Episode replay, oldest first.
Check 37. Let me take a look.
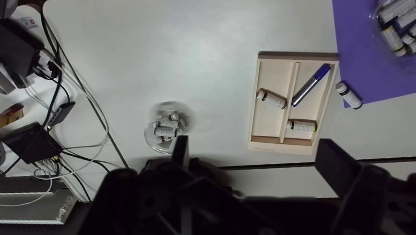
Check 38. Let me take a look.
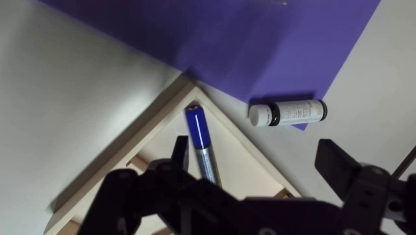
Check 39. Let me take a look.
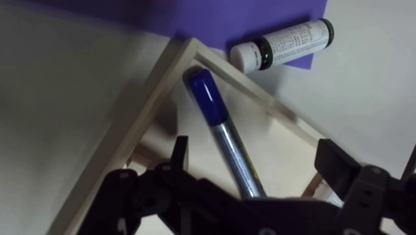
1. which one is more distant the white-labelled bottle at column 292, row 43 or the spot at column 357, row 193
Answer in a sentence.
Between the white-labelled bottle at column 292, row 43 and the spot at column 357, row 193, the one lying at greater depth is the white-labelled bottle at column 292, row 43.
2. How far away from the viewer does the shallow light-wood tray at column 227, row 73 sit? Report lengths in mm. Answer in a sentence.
The z-distance from the camera to the shallow light-wood tray at column 227, row 73 is 174 millimetres.
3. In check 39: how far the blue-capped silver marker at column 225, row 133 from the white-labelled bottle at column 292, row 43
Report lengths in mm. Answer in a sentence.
The distance of the blue-capped silver marker at column 225, row 133 from the white-labelled bottle at column 292, row 43 is about 80 millimetres.
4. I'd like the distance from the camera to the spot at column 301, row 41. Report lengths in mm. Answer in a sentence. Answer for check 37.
The distance between the lens and the spot at column 301, row 41 is 550 millimetres.
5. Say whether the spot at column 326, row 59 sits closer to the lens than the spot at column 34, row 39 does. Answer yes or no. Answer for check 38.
no
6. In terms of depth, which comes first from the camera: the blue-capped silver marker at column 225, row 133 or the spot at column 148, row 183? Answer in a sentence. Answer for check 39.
Looking at the blue-capped silver marker at column 225, row 133 and the spot at column 148, row 183, the camera sits closer to the spot at column 148, row 183.
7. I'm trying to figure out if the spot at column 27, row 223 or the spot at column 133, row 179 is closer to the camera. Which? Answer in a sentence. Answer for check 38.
Depth-wise, of the spot at column 27, row 223 and the spot at column 133, row 179, the nearer is the spot at column 133, row 179.
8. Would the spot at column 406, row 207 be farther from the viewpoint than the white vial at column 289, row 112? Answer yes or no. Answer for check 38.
no
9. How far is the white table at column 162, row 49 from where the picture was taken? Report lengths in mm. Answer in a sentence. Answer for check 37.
Seen from the camera, the white table at column 162, row 49 lies at a depth of 613 millimetres.
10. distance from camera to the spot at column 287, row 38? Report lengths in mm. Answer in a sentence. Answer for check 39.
Looking through the camera, the spot at column 287, row 38 is about 169 millimetres away.
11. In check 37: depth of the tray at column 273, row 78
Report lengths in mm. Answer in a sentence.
The tray at column 273, row 78 sits 607 millimetres from the camera.
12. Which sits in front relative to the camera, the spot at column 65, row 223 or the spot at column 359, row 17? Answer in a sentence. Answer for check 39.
Of the two, the spot at column 65, row 223 and the spot at column 359, row 17, the one nearest the camera is the spot at column 65, row 223.
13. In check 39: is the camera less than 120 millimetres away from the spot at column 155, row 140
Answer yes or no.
no
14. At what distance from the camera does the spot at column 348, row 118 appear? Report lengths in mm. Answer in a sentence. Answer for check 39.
Judging by eye, the spot at column 348, row 118 is 238 millimetres from the camera.
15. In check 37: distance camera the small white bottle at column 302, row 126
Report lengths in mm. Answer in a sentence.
The small white bottle at column 302, row 126 appears at a camera distance of 650 millimetres.
